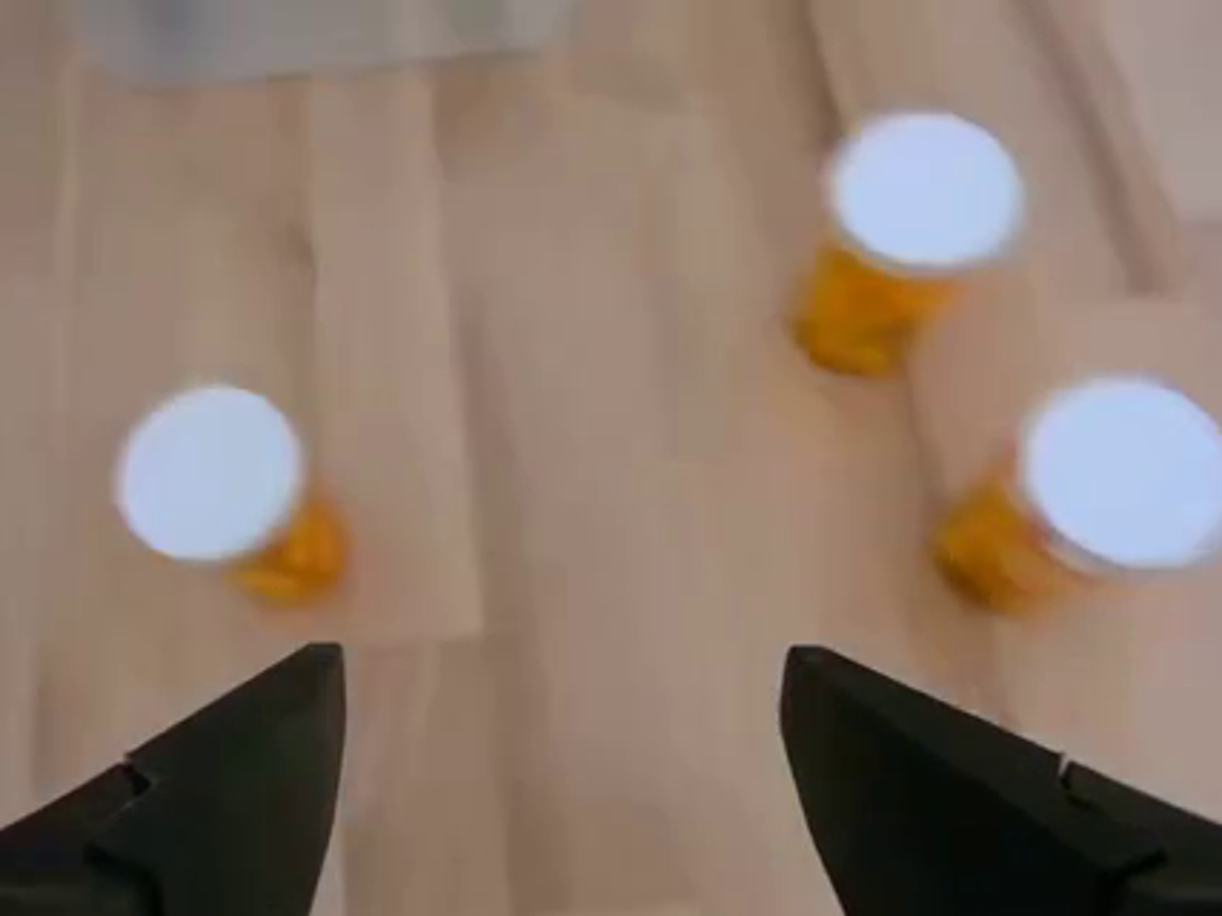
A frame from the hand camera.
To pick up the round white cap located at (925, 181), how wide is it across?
approximately 46 millimeters
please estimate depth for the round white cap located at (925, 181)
approximately 228 millimeters
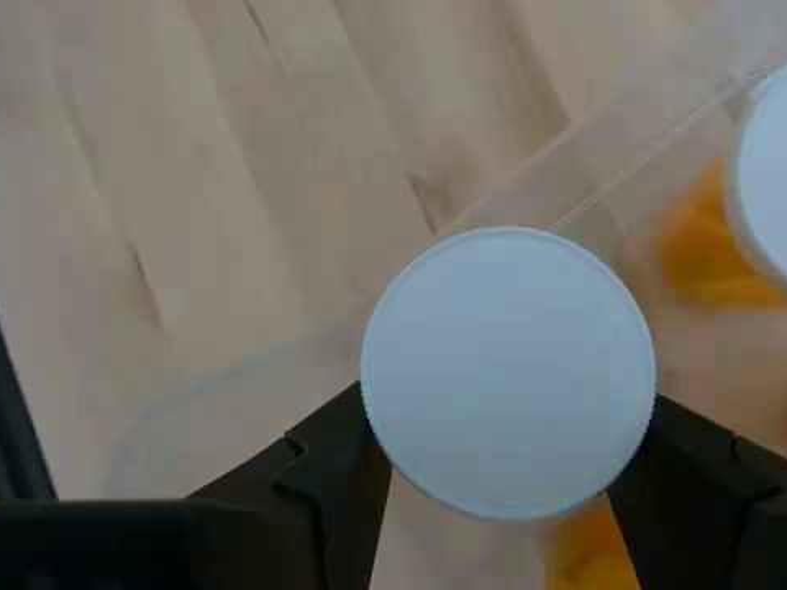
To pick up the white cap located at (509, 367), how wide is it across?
approximately 44 millimeters
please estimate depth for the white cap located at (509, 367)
approximately 80 millimeters
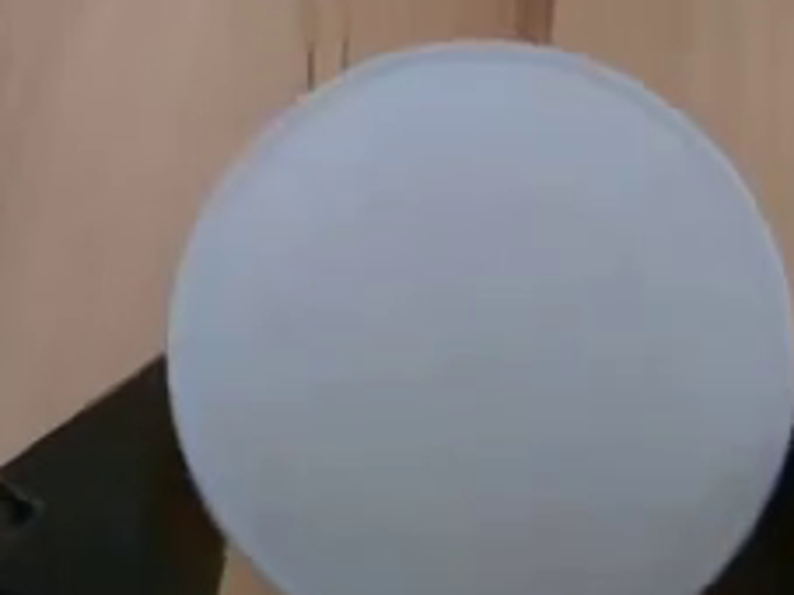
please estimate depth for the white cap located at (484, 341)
approximately 79 millimeters
